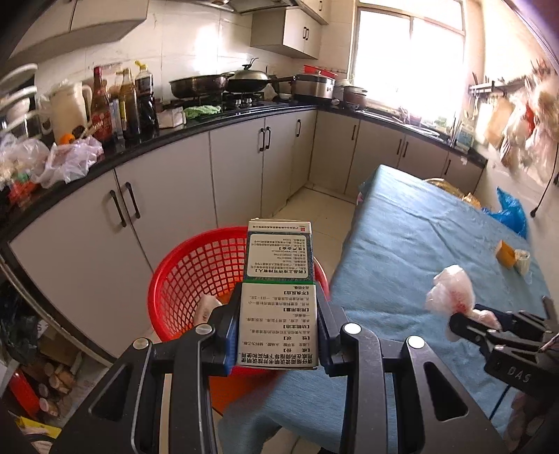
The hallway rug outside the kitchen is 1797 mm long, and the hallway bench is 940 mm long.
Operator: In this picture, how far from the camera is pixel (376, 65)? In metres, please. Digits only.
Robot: 1.46
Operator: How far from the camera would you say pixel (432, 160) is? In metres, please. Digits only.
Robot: 1.23
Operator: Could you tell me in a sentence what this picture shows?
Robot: A kitchen with pale cabinets, dark counters, pans by the window and a large blue surface, with a printed box in front of a round, slotted red object.
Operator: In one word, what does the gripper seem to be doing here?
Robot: Carrying
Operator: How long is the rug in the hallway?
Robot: 1797 mm
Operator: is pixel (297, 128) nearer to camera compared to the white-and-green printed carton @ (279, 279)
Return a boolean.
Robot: false
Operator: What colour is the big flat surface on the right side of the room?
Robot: It is blue.
